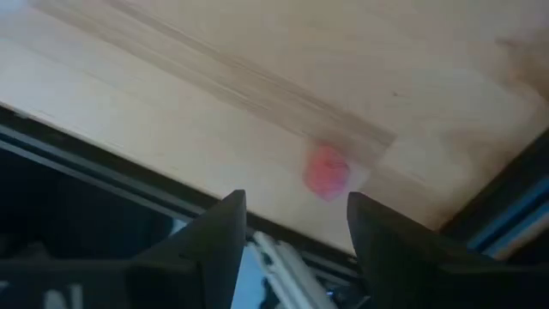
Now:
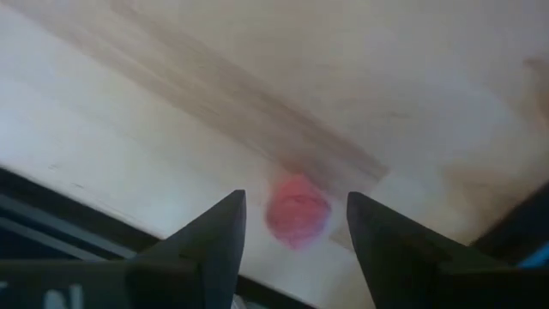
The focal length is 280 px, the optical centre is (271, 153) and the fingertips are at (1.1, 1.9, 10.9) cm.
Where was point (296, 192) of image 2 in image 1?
[324, 159]
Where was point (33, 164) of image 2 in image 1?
[144, 154]
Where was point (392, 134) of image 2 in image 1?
[396, 109]
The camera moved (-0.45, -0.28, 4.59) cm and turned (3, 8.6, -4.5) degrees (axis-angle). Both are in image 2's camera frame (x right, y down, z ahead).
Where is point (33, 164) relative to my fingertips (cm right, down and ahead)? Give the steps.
In image 1: (144, 154)
Lens distortion: small
Corrected for the turn = (144, 154) rotated by (-3, -8.6, 4.5) degrees = (89, 157)
Disparity in x = 89 - 33 = 56 px
Pixels from centre = 89 - 271 = -182 px
Depth = (focal length * move right - pixels from centre * move ahead) / disparity = (280 * (-0.45) - (-182) * 4.59) / 56 = (-126 - (-835.38)) / 56 = 709.38 / 56 = 12.7 cm
Right of the camera ~ -11.0 cm
Down from the camera ~ 0.5 cm
From the fingertips = (right, down, depth) - fingertips = (-11.0, 0.5, 12.7) - (1.1, 1.9, 10.9) = (-12.1, -1.4, 1.8) cm
Between the fingers? no
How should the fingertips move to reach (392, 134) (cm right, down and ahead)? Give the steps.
In image 1: (396, 109)
Lens distortion: small
Corrected for the turn = (396, 109) rotated by (-3, -8.6, 4.5) degrees = (350, 134)
Disparity in x = 350 - 392 = -42 px
Pixels from centre = 350 - 271 = 79 px
Depth = (focal length * move right - pixels from centre * move ahead) / disparity = (280 * (-0.45) - 79 * 4.59) / (-42) = (-126 - 362.61) / (-42) = -488.61 / (-42) = 11.6 cm
Right of the camera = (x - centre x) * depth / focal length = (392 - 271) * 11.6 / 280 = 5.0 cm
Down from the camera = (y - centre y) * depth / focal length = (134 - 153) * 11.6 / 280 = -0.8 cm
From the fingertips = (right, down, depth) - fingertips = (5.0, -0.8, 11.6) - (1.1, 1.9, 10.9) = (3.9, -2.7, 0.7) cm
Between the fingers? no
